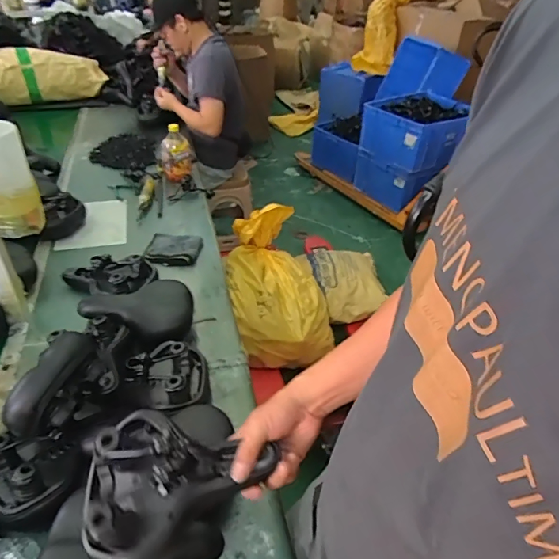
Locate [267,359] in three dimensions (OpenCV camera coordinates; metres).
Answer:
(-0.049, 0.318, 1.758)

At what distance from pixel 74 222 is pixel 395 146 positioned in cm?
190.8

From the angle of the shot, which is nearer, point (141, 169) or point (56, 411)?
point (56, 411)

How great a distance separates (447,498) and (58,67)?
8.903 feet

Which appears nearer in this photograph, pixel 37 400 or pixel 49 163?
pixel 37 400

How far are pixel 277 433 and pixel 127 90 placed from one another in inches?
89.94

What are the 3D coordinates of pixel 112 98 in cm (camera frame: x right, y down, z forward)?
(-90.3, -97.9, 241.4)

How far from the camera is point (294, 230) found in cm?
271.8

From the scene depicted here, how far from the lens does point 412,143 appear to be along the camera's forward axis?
100.31 inches

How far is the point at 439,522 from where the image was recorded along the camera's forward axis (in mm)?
239

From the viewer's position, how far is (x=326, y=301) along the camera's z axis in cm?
195.3

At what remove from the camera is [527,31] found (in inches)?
10.81

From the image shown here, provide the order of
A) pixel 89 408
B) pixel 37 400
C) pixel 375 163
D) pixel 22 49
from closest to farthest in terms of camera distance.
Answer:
pixel 37 400, pixel 89 408, pixel 22 49, pixel 375 163

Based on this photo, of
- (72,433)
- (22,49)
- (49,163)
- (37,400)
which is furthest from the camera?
(22,49)

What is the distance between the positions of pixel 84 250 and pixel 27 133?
4.499 ft

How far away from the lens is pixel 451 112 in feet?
8.432

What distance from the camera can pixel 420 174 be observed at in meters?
2.608

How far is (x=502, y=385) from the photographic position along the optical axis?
0.205 meters

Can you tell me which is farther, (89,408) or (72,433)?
(89,408)

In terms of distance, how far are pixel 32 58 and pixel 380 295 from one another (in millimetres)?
2126

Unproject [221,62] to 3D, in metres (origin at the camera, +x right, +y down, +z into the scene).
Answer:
(-0.253, -0.942, 1.941)

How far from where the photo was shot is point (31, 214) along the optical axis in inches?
37.19

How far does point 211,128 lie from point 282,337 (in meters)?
1.009
